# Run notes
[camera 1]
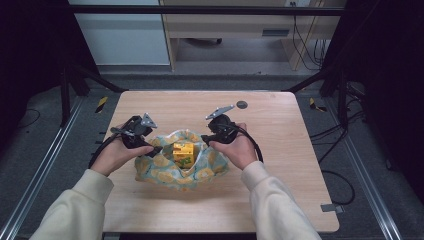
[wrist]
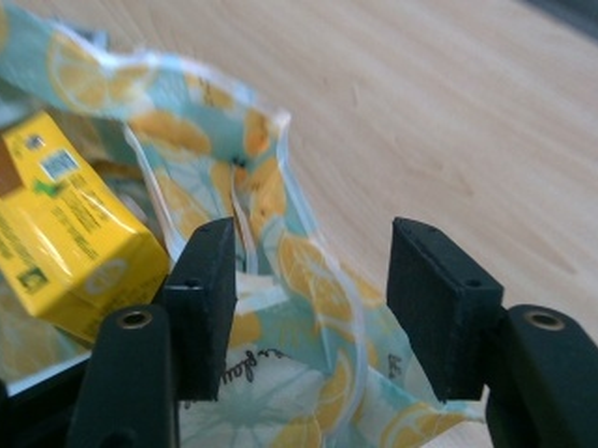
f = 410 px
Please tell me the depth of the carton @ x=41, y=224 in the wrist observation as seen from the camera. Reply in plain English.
About 11.9 cm from the camera.
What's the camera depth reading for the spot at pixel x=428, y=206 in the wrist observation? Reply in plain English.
I'd say 25.5 cm.
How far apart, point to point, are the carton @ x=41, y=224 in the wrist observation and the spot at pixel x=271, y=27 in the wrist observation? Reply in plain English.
It comes to 26.1 cm.
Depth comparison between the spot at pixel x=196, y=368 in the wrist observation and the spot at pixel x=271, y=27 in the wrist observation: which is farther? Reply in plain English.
The more distant is the spot at pixel x=271, y=27 in the wrist observation.
